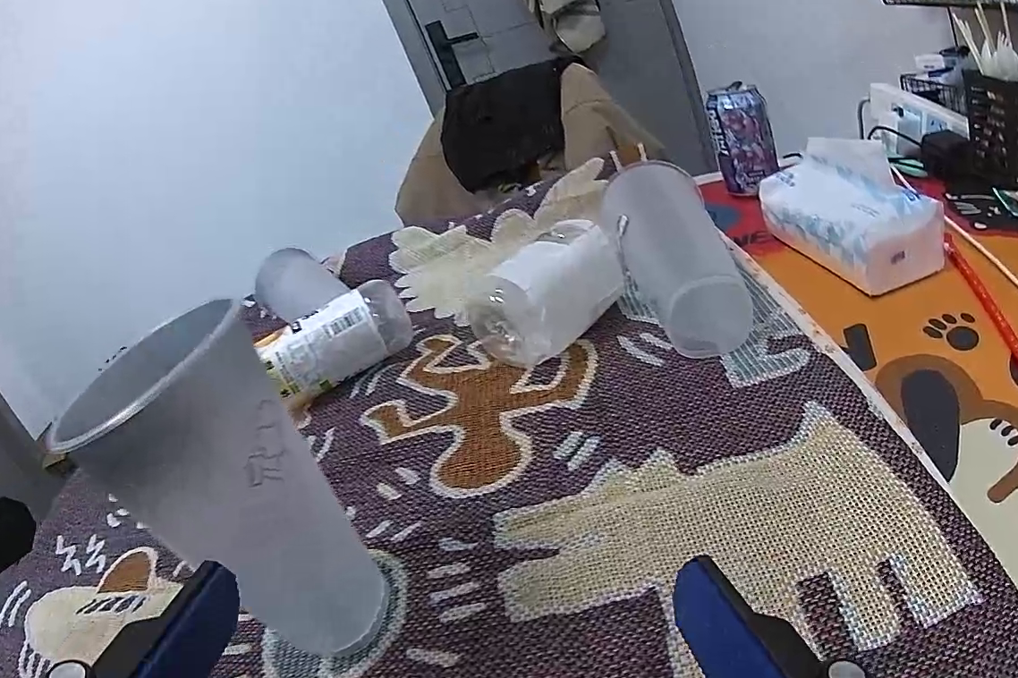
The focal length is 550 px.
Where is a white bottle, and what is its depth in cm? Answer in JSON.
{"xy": [554, 289], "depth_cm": 33.1}
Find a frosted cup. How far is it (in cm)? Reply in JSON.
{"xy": [186, 430], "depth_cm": 14.9}
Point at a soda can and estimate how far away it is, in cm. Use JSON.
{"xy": [738, 119], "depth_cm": 42.5}
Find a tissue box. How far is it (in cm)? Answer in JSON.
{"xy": [882, 236], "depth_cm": 25.9}
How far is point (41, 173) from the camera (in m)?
1.647
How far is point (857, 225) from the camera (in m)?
0.269
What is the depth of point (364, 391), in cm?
42.2
